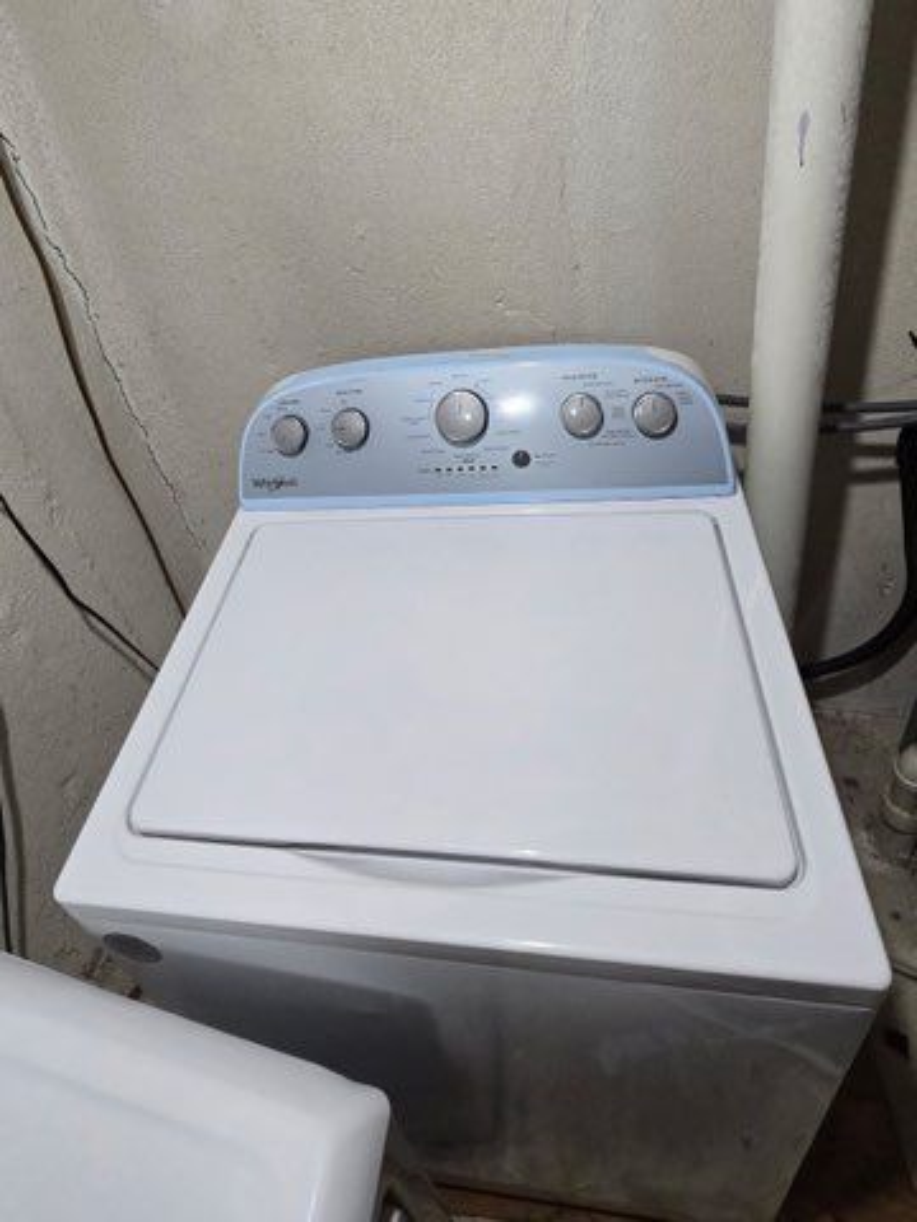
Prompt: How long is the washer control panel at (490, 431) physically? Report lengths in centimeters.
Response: 63.4 cm.

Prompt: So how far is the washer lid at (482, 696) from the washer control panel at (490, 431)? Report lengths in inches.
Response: 16.3 in.

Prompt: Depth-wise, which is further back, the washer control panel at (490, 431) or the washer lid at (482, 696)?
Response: The washer control panel.

